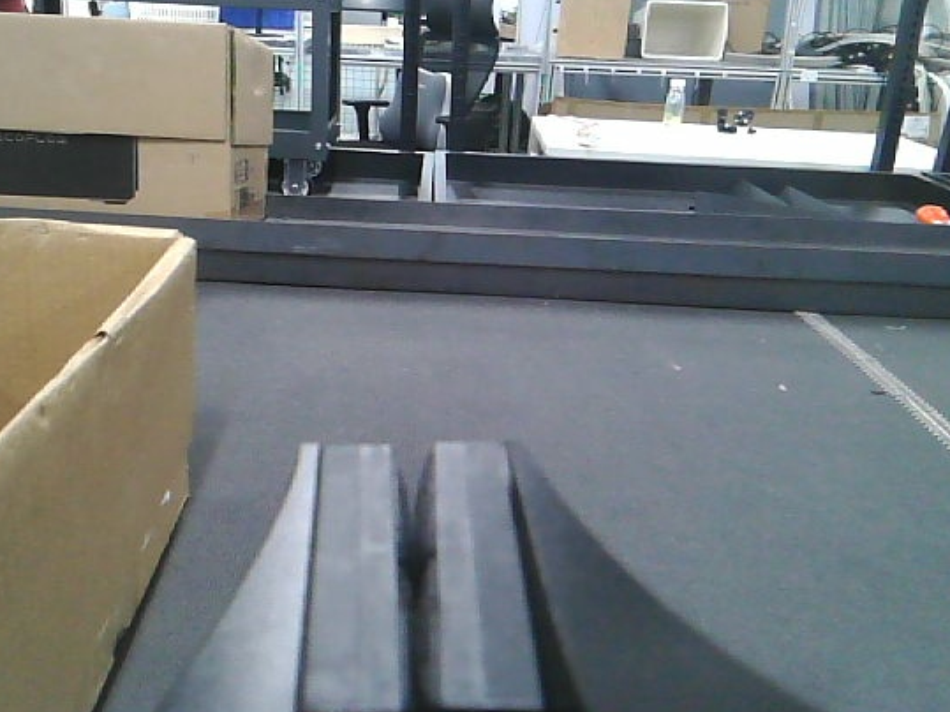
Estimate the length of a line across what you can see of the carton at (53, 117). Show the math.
Real size ≈ 21.3 cm
Edges: (49, 207), (59, 18)
Size in the image = √((59 − 49)² + (207 − 18)²) = 189 px
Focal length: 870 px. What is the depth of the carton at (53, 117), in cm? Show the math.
Depth = focal length × real size ÷ size in the image = 870 × 21.3 ÷ 189 = 98.0 cm
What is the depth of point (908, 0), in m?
2.01
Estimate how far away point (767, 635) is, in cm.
51.5
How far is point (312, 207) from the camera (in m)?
1.28
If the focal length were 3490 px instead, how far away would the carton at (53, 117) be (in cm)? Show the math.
Depth = focal length × real size ÷ size in the image = 3490 × 21.3 ÷ 189 = 393.3 cm
